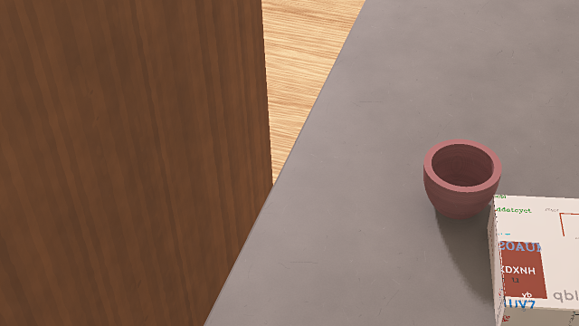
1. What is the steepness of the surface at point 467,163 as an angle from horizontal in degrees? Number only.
80
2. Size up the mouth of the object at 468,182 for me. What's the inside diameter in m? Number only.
0.041
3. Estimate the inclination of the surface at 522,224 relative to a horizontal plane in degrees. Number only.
0
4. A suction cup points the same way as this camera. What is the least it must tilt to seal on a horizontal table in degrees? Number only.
46
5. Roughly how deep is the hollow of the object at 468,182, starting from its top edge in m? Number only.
0.029
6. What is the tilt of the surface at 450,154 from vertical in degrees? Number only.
4
